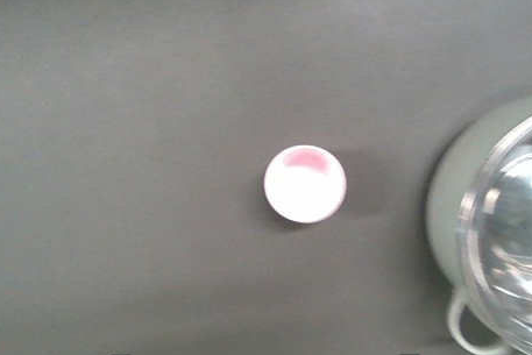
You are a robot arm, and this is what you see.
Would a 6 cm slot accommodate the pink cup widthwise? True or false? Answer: False.
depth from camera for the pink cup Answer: Approximately 51.3 cm.
